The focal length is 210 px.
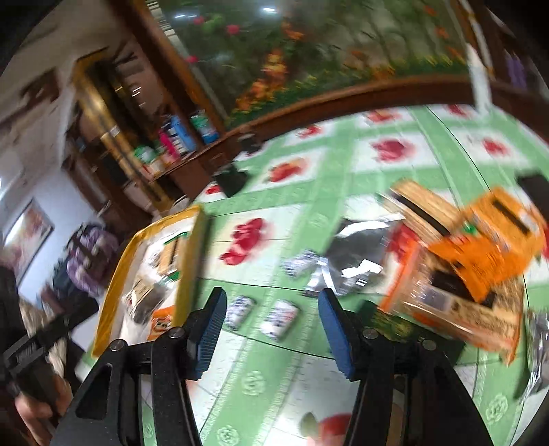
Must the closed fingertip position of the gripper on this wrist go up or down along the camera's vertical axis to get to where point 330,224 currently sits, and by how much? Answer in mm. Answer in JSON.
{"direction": "up", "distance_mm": 51}

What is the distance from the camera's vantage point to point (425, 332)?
4.27 inches

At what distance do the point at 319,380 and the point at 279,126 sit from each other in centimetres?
134.2

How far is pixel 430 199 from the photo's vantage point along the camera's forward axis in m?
0.17

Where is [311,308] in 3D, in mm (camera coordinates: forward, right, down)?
(178, 36, 64)

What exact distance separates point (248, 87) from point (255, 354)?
1425mm

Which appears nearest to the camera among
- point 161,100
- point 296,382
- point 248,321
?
point 296,382

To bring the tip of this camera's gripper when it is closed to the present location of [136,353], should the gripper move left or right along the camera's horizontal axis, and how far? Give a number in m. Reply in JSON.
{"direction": "left", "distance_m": 0.057}

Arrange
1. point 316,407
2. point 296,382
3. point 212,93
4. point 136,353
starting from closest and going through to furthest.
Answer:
point 136,353, point 316,407, point 296,382, point 212,93

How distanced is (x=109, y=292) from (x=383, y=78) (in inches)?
55.77

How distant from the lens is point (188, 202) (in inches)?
74.31

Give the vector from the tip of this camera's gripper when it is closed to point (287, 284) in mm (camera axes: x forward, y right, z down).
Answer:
(81, 15, 12)

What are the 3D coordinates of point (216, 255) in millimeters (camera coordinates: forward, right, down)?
(307, -81, 28)

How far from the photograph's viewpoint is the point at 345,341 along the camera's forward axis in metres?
0.07

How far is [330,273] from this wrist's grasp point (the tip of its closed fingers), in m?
0.07

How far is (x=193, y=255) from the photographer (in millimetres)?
292

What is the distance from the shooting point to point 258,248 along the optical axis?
27.3 cm

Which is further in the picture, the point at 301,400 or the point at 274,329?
the point at 274,329

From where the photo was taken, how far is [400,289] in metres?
0.14

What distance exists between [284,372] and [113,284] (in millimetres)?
349

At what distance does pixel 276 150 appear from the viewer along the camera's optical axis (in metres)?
0.53

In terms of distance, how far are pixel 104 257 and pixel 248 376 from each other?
3407 mm

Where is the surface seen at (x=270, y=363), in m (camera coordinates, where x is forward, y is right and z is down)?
(0.156, 0.000, 0.108)

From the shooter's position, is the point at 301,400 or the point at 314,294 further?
the point at 314,294

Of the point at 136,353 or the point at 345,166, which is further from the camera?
the point at 345,166

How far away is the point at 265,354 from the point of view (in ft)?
0.54

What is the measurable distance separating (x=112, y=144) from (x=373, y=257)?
2.56m
